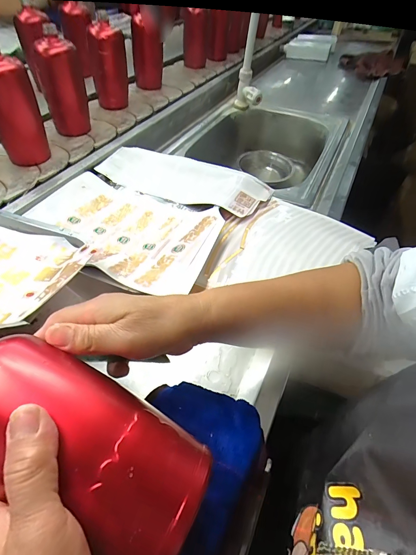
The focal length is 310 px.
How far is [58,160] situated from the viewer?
63.5 centimetres

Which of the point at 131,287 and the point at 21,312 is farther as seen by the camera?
the point at 131,287

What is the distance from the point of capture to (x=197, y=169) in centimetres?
63.4

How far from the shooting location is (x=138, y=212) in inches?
21.88

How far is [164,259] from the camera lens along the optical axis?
17.63 inches

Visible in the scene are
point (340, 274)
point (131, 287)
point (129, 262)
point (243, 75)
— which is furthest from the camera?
point (243, 75)

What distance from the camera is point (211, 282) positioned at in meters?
0.446

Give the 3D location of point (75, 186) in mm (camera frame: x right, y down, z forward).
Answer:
(-242, -165, 567)

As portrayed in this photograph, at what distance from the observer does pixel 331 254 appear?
488mm

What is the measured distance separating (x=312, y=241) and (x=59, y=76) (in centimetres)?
60.5

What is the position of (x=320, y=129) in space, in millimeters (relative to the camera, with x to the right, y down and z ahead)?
(323, -425, 890)

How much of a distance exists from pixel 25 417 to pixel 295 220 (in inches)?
18.76

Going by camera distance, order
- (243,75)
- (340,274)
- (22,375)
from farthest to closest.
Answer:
(243,75)
(340,274)
(22,375)

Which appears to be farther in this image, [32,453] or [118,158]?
[118,158]

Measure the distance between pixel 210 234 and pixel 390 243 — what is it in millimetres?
778

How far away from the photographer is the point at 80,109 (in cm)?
68.9

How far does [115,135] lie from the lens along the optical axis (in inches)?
28.34

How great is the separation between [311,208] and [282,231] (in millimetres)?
112

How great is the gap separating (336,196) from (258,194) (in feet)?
0.494

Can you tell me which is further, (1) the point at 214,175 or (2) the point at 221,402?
(1) the point at 214,175

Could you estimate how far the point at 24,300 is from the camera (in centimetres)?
35.7

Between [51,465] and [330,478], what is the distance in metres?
0.167

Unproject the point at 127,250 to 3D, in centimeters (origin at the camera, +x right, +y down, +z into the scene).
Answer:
(-12.5, -4.1, 47.9)
